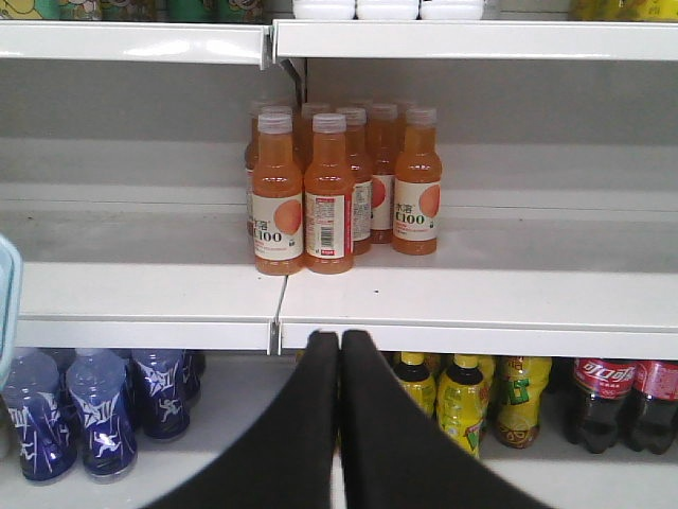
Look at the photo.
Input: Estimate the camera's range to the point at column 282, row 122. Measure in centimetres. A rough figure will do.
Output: ~61 cm
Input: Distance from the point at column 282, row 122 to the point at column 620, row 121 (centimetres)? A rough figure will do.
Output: ~55 cm
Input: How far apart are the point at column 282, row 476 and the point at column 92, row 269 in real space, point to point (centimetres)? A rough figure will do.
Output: ~69 cm
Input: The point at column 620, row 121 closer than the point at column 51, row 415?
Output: nope
